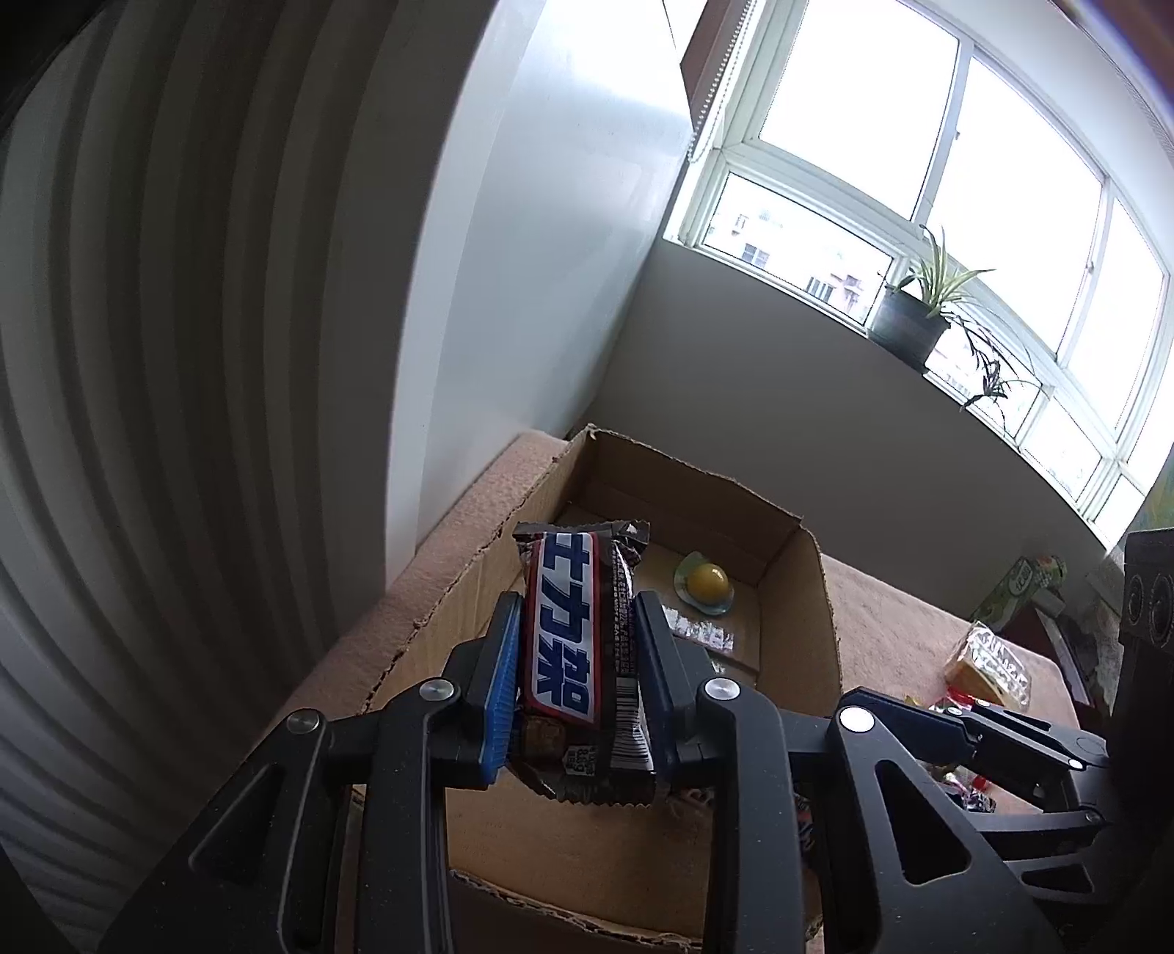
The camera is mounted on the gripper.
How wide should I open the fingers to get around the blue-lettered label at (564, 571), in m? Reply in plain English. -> The span of the blue-lettered label at (564, 571) from edge to edge is 0.017 m.
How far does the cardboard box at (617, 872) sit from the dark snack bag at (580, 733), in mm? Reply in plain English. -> The estimated distance from the cardboard box at (617, 872) to the dark snack bag at (580, 733) is 105 mm.
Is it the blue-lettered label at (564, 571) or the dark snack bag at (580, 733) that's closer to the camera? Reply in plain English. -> Looking at the blue-lettered label at (564, 571) and the dark snack bag at (580, 733), what sits nearer the lens is the dark snack bag.
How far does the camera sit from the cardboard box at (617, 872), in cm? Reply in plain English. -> The depth of the cardboard box at (617, 872) is 12.8 cm.
